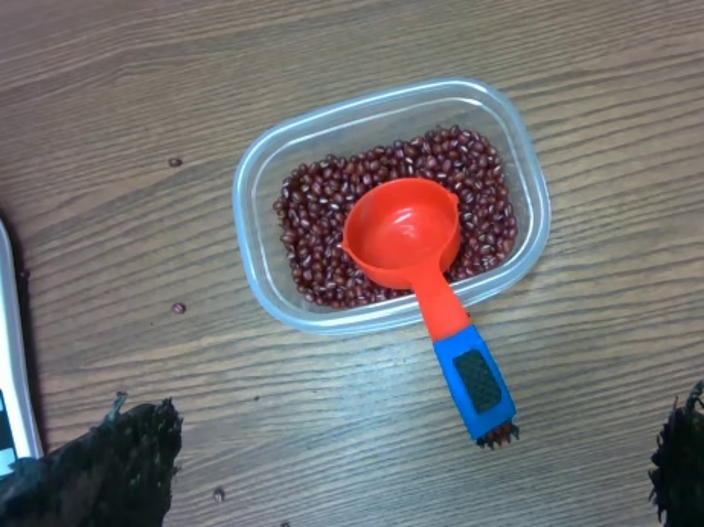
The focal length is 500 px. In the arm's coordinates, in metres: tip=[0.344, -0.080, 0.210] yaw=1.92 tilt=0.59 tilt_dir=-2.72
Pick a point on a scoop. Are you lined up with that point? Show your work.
Scoop: pixel (403, 220)
Where the gripper would land: (439, 374)
Offset right in the image ~ -0.023 m
Offset up in the image ~ 0.084 m
Image right, in the arm's axes = (cos(yaw), sin(yaw)) = (cos(1.92), sin(1.92)) = (-0.342, 0.940)
Image up, in the arm's axes = (-sin(yaw), cos(yaw)) = (-0.940, -0.342)
Move = offset right * image right + offset up * image up = -0.023 * (-0.342, 0.940) + 0.084 * (-0.940, -0.342) = (-0.071, -0.050) m
Target = tip + move = (0.344, -0.080) + (-0.071, -0.050) = (0.273, -0.130) m
Distance to move = sqrt((-0.071)**2 + (-0.050)**2) = 0.087 m
Lined up (within 0.02 m)? 0.087 >= 0.02, so no
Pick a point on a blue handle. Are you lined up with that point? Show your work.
Blue handle: pixel (477, 384)
Where the gripper would land: (439, 374)
Offset right in the image ~ 0.017 m
Offset up in the image ~ -0.003 m
Image right, in the arm's axes = (cos(yaw), sin(yaw)) = (cos(1.92), sin(1.92)) = (-0.342, 0.940)
Image up, in the arm's axes = (-sin(yaw), cos(yaw)) = (-0.940, -0.342)
Move = offset right * image right + offset up * image up = 0.017 * (-0.342, 0.940) + (-0.003) * (-0.940, -0.342) = (-0.003, 0.017) m
Target = tip + move = (0.344, -0.080) + (-0.003, 0.017) = (0.341, -0.063) m
Distance to move = sqrt((-0.003)**2 + 0.017**2) = 0.017 m
Lined up (within 0.02 m)? 0.017 < 0.02, so yes
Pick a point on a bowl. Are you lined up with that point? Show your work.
Bowl: pixel (358, 124)
Where the gripper would land: (439, 374)
Offset right in the image ~ -0.044 m
Offset up in the image ~ 0.131 m
Image right, in the arm's axes = (cos(yaw), sin(yaw)) = (cos(1.92), sin(1.92)) = (-0.342, 0.940)
Image up, in the arm's axes = (-sin(yaw), cos(yaw)) = (-0.940, -0.342)
Move = offset right * image right + offset up * image up = -0.044 * (-0.342, 0.940) + 0.131 * (-0.940, -0.342) = (-0.108, -0.086) m
Target = tip + move = (0.344, -0.080) + (-0.108, -0.086) = (0.236, -0.166) m
Distance to move = sqrt((-0.108)**2 + (-0.086)**2) = 0.138 m
Lined up (within 0.02 m)? 0.138 >= 0.02, so no
